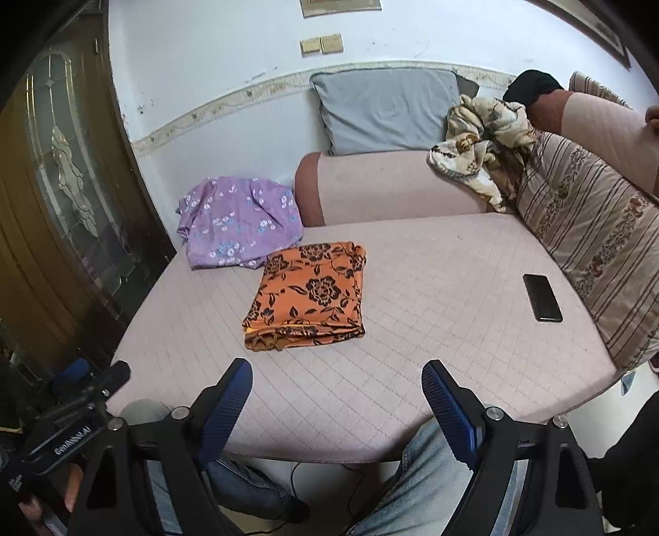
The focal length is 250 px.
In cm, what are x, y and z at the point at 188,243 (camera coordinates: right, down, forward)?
(-50.7, -15.0, 76.9)

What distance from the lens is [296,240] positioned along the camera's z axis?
785mm

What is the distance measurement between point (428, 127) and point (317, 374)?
2.971 feet

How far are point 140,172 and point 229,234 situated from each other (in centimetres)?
77.3

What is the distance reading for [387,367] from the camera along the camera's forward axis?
0.417 meters

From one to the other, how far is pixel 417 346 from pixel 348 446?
214 millimetres

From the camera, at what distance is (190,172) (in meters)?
0.999

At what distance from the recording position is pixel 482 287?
50.4 cm

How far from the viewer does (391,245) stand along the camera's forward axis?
0.685 meters

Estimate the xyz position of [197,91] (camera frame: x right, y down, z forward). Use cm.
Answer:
(-60.3, -86.1, 74.2)

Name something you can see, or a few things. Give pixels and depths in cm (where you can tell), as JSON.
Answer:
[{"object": "crumpled cream floral cloth", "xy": [478, 144], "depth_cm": 67.0}, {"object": "striped cushion", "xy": [593, 243]}, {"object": "black phone", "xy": [543, 298], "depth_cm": 43.0}, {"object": "grey pillow", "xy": [387, 107], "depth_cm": 74.3}]

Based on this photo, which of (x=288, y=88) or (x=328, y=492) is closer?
(x=328, y=492)

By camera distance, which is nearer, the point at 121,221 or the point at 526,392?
the point at 526,392

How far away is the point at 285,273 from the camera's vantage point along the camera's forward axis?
56.0 centimetres

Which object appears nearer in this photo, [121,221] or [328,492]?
[328,492]

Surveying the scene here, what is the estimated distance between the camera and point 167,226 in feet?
3.740

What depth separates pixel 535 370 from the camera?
32.9 cm

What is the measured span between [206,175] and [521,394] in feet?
4.460
